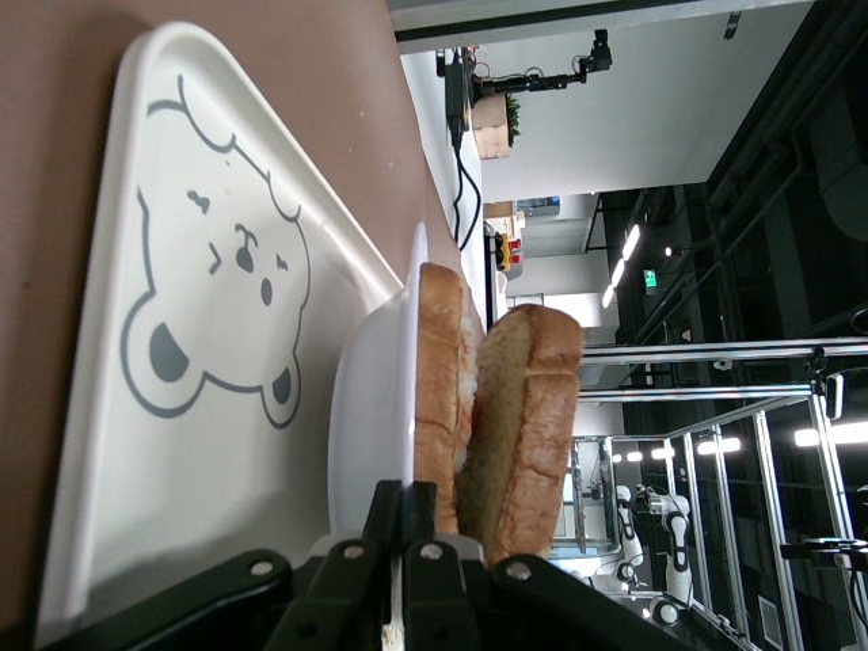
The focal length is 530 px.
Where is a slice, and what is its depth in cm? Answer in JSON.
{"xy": [510, 480], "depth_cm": 16.1}
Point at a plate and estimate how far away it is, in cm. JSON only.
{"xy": [236, 277], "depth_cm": 18.4}
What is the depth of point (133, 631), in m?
0.092
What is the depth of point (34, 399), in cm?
10.8
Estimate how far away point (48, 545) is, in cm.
10.9
